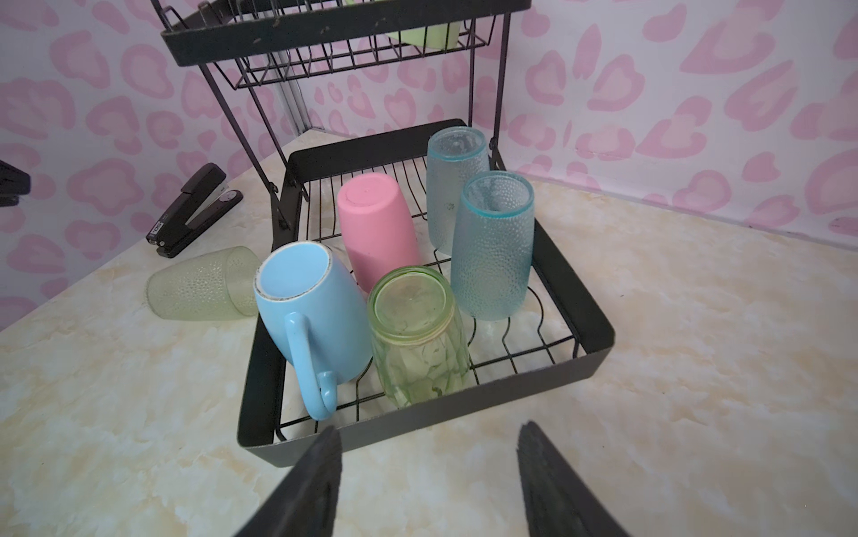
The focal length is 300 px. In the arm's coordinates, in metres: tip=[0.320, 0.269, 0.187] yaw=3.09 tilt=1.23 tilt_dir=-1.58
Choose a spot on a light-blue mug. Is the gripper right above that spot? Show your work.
Light-blue mug: at (311, 303)
Where the gripper would land: (450, 517)
Offset right in the picture ≈ -0.085 m
Offset up in the picture ≈ 0.102 m
Picture right, in the arm's axes = (cos(yaw), sin(yaw)) = (cos(3.09), sin(3.09)) = (-0.999, 0.052)
Picture up, in the arm's axes = (-sin(yaw), cos(yaw)) = (-0.052, -0.999)
Move = offset right × picture right + offset up × picture up = -0.085 × (-0.999, 0.052) + 0.102 × (-0.052, -0.999) = (0.080, -0.106) m
Goal = tip + move = (0.320, 0.269) + (0.080, -0.106) = (0.400, 0.163) m
Length of the move = √(0.080² + (-0.106)²) = 0.133 m
Lined up (within 0.02 m)? 0.133 ≥ 0.02, so no
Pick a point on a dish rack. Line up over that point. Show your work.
Dish rack: at (284, 40)
Where the gripper would land: (450, 517)
Offset right in the picture ≈ -0.091 m
Offset up in the picture ≈ 0.224 m
Picture right, in the arm's axes = (cos(yaw), sin(yaw)) = (cos(3.09), sin(3.09)) = (-0.999, 0.052)
Picture up, in the arm's axes = (-sin(yaw), cos(yaw)) = (-0.052, -0.999)
Move = offset right × picture right + offset up × picture up = -0.091 × (-0.999, 0.052) + 0.224 × (-0.052, -0.999) = (0.079, -0.229) m
Goal = tip + move = (0.320, 0.269) + (0.079, -0.229) = (0.399, 0.040) m
Length of the move = √(0.079² + (-0.229)²) = 0.242 m
Lined up before moving (within 0.02 m)? 0.242 ≥ 0.02, so no
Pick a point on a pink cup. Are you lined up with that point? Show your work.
Pink cup: at (380, 237)
Where the gripper would land: (450, 517)
Offset right in the picture ≈ -0.048 m
Offset up in the picture ≈ 0.183 m
Picture right, in the arm's axes = (cos(yaw), sin(yaw)) = (cos(3.09), sin(3.09)) = (-0.999, 0.052)
Picture up, in the arm's axes = (-sin(yaw), cos(yaw)) = (-0.052, -0.999)
Move = offset right × picture right + offset up × picture up = -0.048 × (-0.999, 0.052) + 0.183 × (-0.052, -0.999) = (0.038, -0.185) m
Goal = tip + move = (0.320, 0.269) + (0.038, -0.185) = (0.358, 0.084) m
Length of the move = √(0.038² + (-0.185)²) = 0.189 m
Lined up (within 0.02 m)? 0.189 ≥ 0.02, so no
